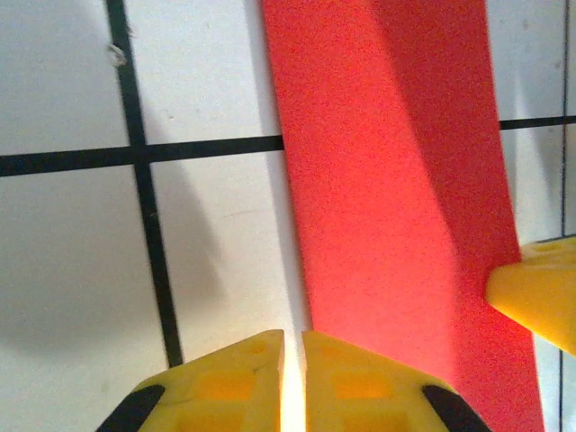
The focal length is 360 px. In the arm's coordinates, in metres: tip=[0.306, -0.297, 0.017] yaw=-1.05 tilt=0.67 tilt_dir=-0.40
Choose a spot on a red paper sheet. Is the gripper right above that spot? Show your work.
Red paper sheet: pixel (384, 90)
Where the gripper would land: (275, 337)
Gap right in the picture ~ 0.038 m
Gap up in the picture ~ 0.073 m
Picture right, in the arm's axes = (cos(yaw), sin(yaw)) = (cos(-1.05), sin(-1.05)) = (0.498, -0.867)
Picture up, in the arm's axes = (-sin(yaw), cos(yaw)) = (0.867, 0.498)
Move = gap right * picture right + gap up * picture up = 0.038 * (0.498, -0.867) + 0.073 * (0.867, 0.498) = (0.082, 0.003) m
Target = tip + move = (0.306, -0.297) + (0.082, 0.003) = (0.388, -0.294) m
Length of the move = sqrt(0.082**2 + 0.003**2) = 0.082 m
Lined up (within 0.02 m)? 0.082 >= 0.02, so no
